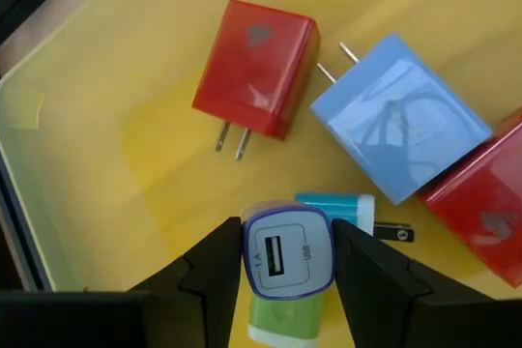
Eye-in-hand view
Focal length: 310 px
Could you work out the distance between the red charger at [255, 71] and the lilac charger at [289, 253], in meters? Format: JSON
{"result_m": 0.088}

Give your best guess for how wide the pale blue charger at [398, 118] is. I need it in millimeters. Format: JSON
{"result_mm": 54}

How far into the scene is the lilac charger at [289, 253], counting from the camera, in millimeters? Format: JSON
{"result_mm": 95}

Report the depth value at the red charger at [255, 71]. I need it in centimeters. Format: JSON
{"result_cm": 14.4}

